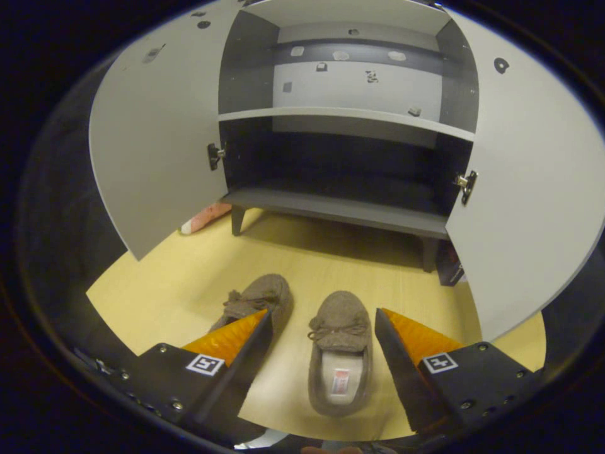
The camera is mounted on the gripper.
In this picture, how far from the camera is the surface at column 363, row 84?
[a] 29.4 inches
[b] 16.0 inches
b
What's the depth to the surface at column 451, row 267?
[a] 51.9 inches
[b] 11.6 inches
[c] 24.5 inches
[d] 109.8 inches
b
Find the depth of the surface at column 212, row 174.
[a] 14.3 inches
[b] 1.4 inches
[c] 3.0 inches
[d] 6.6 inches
a
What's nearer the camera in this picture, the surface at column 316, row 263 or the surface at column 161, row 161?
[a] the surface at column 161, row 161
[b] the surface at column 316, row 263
a
